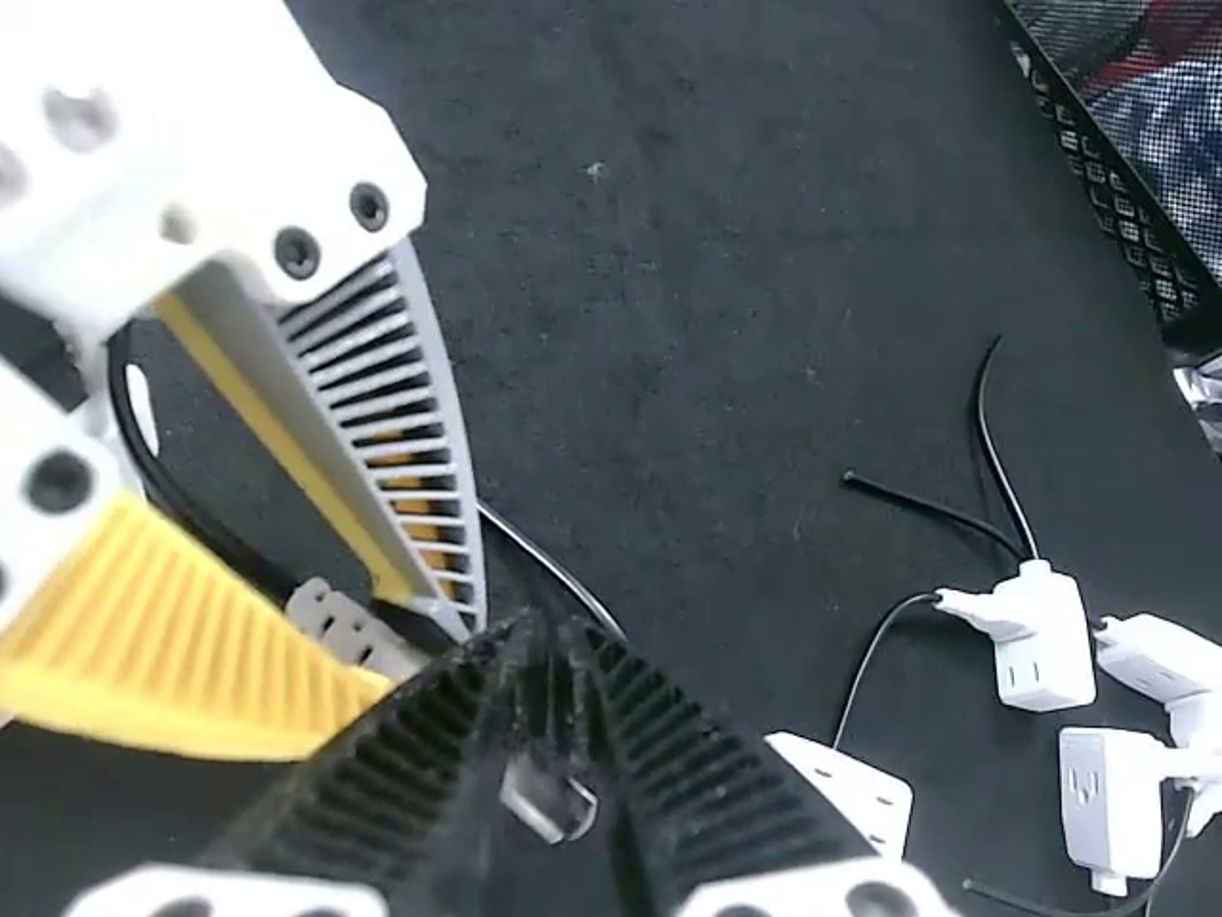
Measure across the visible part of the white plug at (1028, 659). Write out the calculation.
Physical size ≈ 4.9 cm
Endpoints: (1003, 581), (1045, 710)
Apparent size = √((1045 - 1003)² + (710 - 581)²) = 136 px
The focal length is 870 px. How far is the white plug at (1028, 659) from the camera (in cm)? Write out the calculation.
Depth = focal length × physical size / apparent size = 870 × 4.9 / 136 = 31.3 cm
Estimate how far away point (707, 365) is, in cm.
31.9
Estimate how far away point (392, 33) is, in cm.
30.3
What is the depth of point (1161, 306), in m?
0.433
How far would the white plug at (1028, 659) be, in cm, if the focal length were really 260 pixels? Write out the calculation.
Depth = focal length × physical size / apparent size = 260 × 4.9 / 136 = 9.4 cm
